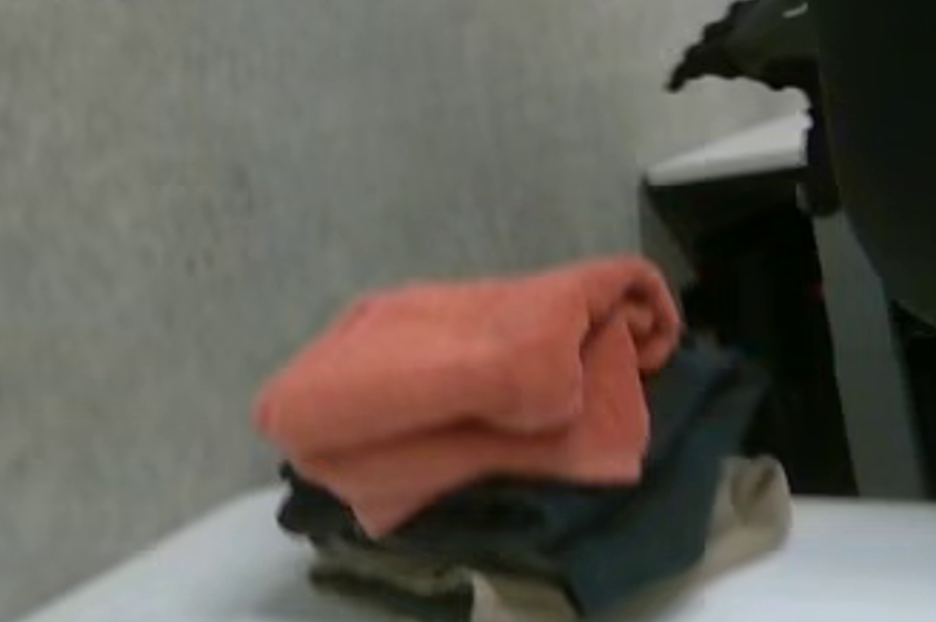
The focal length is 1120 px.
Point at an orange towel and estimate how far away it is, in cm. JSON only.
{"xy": [443, 383], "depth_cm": 57.9}
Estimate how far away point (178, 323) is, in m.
0.961
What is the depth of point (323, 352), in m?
0.685
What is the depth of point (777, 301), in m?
1.882
